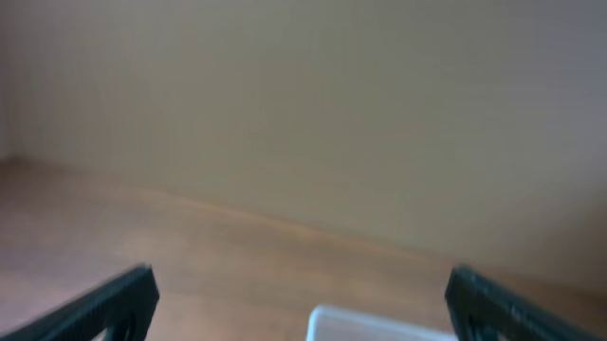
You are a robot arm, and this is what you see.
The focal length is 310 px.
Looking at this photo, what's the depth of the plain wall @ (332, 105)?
0.602 m
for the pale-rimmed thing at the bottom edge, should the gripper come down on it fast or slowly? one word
Slowly
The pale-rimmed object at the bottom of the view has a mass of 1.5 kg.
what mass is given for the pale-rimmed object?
Its mass is given as 1.5 kg.
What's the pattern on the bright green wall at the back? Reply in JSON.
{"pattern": "none", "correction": "the wall is a dull beige-grey, not bright green"}
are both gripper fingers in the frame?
Yes, a dark finger shows at each lower corner.
